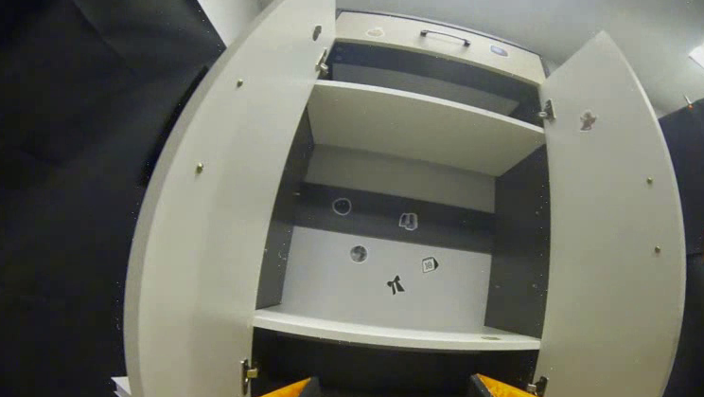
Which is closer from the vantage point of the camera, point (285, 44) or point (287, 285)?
point (285, 44)

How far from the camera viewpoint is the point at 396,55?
641mm

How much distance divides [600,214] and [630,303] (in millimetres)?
164

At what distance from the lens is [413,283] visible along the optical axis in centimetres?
69.2

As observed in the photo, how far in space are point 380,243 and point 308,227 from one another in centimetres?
18.2

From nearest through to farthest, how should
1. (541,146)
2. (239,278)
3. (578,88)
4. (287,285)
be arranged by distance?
(239,278)
(578,88)
(541,146)
(287,285)

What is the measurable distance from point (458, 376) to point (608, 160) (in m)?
0.67

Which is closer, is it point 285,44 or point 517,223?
point 285,44

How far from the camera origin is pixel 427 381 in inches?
23.94

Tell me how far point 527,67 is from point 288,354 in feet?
3.31

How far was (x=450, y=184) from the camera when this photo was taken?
772 mm

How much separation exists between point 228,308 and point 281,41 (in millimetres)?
362

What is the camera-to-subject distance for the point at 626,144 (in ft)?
0.99

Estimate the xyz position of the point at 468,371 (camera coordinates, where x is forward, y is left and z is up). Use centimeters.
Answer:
(61.1, -29.1, -49.8)

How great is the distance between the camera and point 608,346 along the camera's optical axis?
24.1 cm

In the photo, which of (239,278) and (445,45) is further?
(445,45)

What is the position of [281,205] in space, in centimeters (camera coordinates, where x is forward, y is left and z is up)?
(57.9, 13.7, -1.2)

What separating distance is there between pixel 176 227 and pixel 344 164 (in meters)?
0.61

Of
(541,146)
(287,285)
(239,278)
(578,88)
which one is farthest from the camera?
(287,285)

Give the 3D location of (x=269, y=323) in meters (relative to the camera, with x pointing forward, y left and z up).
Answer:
(0.390, 0.125, -0.197)

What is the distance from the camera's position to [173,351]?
0.18 m

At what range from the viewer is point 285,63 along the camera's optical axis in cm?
36.6

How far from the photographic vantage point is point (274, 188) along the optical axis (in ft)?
1.44
